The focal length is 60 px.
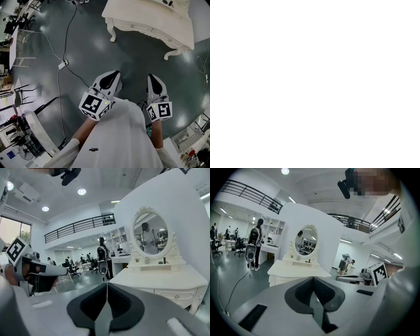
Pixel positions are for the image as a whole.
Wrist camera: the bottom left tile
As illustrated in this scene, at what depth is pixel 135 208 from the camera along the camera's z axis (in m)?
1.512

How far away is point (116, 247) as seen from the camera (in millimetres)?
2798

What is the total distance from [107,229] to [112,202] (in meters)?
2.628

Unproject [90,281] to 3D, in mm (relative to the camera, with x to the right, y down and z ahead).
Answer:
(-649, 1286, 2516)

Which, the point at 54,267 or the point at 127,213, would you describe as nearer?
the point at 54,267

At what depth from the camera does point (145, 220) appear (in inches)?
27.90

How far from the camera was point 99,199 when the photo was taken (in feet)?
13.091

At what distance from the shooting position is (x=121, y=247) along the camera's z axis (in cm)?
362.8

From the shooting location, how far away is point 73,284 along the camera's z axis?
7.777 feet

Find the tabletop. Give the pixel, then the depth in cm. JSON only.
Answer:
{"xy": [160, 281], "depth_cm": 42.2}

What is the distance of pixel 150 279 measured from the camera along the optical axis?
51.2 cm

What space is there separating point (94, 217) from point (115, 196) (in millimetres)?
2450

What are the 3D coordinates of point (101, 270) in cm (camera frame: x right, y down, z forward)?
(-10.7, 60.8, 194.1)

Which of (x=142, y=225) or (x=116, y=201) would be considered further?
(x=116, y=201)

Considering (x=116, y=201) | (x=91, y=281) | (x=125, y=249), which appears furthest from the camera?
(x=116, y=201)

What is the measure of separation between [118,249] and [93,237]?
7.578 ft

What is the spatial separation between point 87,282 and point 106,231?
3287mm
